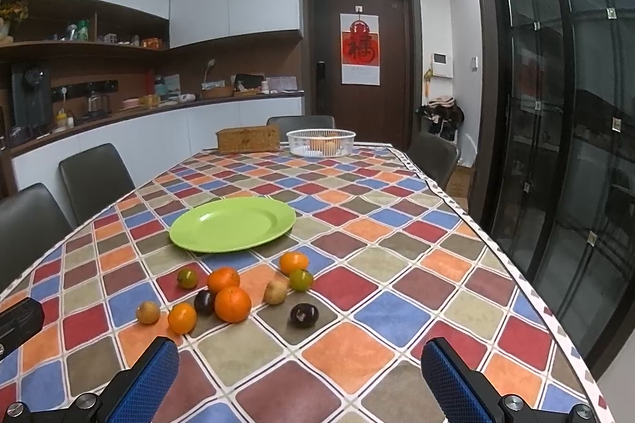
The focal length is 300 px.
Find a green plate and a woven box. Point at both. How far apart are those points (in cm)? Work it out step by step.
Green plate: pixel (233, 224), depth: about 51.5 cm
Woven box: pixel (257, 137), depth: about 110.0 cm
Gap in the image plane: about 40.3 cm
Depth gap = 110.0 - 51.5 = 58.5 cm
Straight-line distance = sqrt(gap in the image plane^2 + depth gap^2) = sqrt(40.3^2 + 58.5^2) = 71.0 cm
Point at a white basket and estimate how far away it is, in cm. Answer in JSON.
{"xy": [313, 142], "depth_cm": 98.1}
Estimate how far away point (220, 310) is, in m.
0.295
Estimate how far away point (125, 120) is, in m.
1.295
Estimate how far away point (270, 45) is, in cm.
194.2
